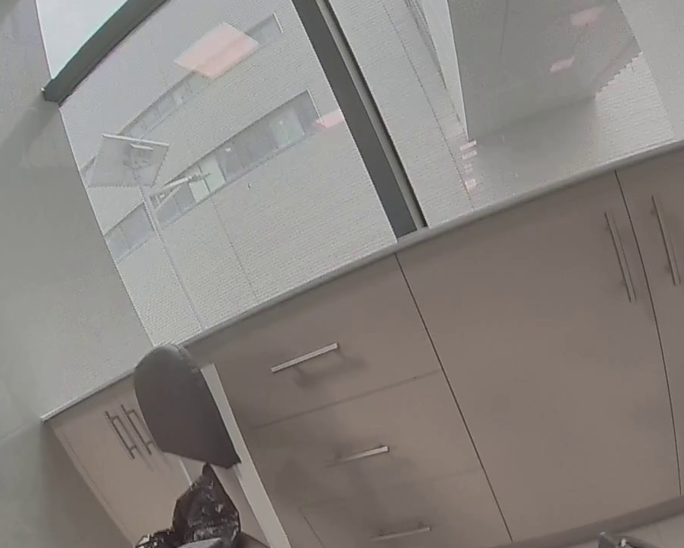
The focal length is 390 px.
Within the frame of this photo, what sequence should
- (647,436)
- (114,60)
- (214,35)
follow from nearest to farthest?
(647,436), (214,35), (114,60)

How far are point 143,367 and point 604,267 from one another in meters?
0.831

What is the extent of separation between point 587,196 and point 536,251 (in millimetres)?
117

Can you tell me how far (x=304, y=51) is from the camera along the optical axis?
3.723 feet

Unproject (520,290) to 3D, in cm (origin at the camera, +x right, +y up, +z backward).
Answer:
(28.5, -2.0, -59.3)

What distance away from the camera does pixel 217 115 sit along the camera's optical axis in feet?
4.196

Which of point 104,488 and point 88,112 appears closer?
point 104,488

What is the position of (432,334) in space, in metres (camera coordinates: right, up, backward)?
(0.154, -0.101, -0.653)

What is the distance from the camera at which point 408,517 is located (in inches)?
29.10

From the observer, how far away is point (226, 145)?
4.219 ft

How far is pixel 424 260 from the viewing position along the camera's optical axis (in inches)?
25.07

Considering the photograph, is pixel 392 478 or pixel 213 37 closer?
pixel 392 478

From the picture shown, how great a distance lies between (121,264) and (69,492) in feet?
2.928

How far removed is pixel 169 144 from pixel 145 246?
15.61 inches

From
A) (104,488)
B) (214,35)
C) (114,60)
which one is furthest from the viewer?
(114,60)

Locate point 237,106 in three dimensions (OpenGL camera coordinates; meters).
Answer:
(-0.342, 0.538, -1.247)

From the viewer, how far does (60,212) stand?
1.428 m

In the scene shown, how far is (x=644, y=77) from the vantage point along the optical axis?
0.883 metres

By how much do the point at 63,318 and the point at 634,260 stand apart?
166.2cm

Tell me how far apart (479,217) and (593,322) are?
0.255 meters

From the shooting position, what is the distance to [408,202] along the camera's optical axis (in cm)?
106.5

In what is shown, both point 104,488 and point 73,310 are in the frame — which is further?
point 73,310

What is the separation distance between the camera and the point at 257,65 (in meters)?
1.198
